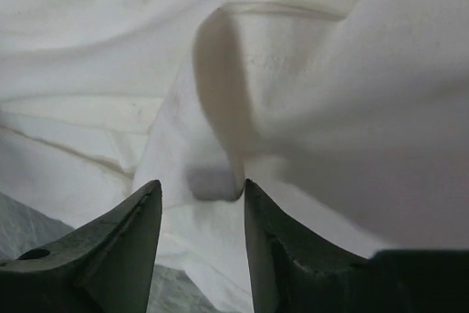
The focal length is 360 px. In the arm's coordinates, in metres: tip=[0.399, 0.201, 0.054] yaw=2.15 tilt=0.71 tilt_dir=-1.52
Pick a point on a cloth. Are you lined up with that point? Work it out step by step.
Cloth: at (317, 63)
Spot straight below the gripper: (205, 185)
Offset right in the picture: about 0.027 m
Offset up in the picture: about 0.049 m
Picture right, in the arm's axes = (cos(yaw), sin(yaw)) = (cos(2.15), sin(2.15)) = (-0.547, 0.837)
Picture up, in the arm's axes = (-sin(yaw), cos(yaw)) = (-0.837, -0.547)
Move = offset right * picture right + offset up * picture up = 0.027 * (-0.547, 0.837) + 0.049 * (-0.837, -0.547) = (-0.056, -0.004) m
New position = tip + move = (0.399, 0.201) + (-0.056, -0.004) = (0.343, 0.197) m
Distance to move = sqrt((-0.056)^2 + (-0.004)^2) = 0.056 m
Lined up (within 0.02 m)? 0.056 >= 0.02, so no
